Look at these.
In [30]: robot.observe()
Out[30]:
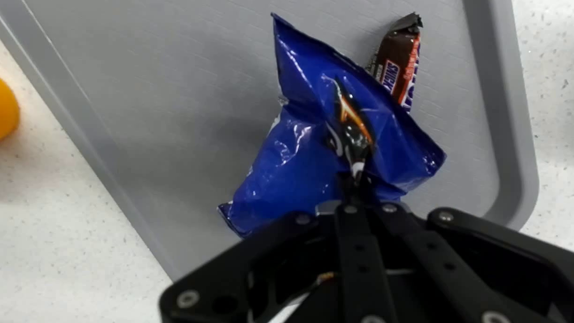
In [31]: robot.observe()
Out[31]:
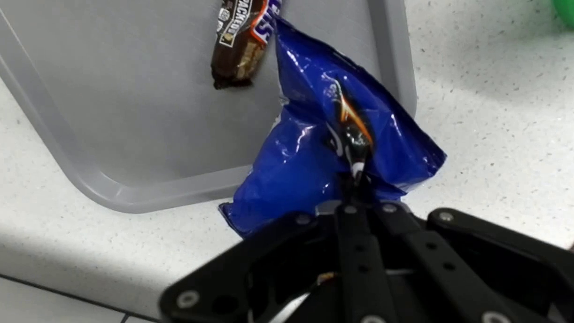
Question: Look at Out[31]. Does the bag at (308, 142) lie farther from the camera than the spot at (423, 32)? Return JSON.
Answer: {"value": false}

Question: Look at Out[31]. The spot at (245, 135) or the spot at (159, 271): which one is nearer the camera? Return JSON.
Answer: {"value": "spot at (245, 135)"}

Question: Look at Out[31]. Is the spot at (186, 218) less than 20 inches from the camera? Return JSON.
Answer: {"value": true}

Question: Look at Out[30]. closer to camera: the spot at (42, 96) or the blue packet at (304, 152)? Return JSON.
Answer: {"value": "blue packet at (304, 152)"}

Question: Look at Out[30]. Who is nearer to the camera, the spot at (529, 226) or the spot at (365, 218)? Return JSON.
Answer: {"value": "spot at (365, 218)"}

